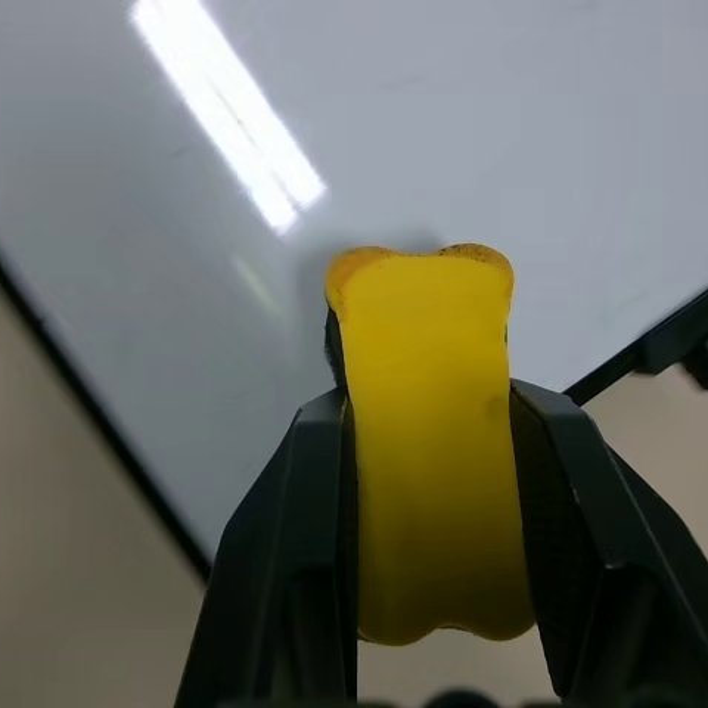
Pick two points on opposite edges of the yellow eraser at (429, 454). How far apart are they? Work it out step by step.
Physical size ≈ 5.7 cm
Edge pixels: (417, 254), (440, 628)
Apparent size = √((440 - 417)² + (628 - 254)²) = 375 px
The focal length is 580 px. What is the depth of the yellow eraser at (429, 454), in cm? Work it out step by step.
Depth = focal length × physical size / apparent size = 580 × 5.7 / 375 = 8.8 cm
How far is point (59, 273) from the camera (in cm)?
10.3
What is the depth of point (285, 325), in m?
0.111
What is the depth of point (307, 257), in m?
0.114
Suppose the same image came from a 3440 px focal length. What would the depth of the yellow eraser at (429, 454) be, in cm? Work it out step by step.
Depth = focal length × physical size / apparent size = 3440 × 5.7 / 375 = 52.3 cm
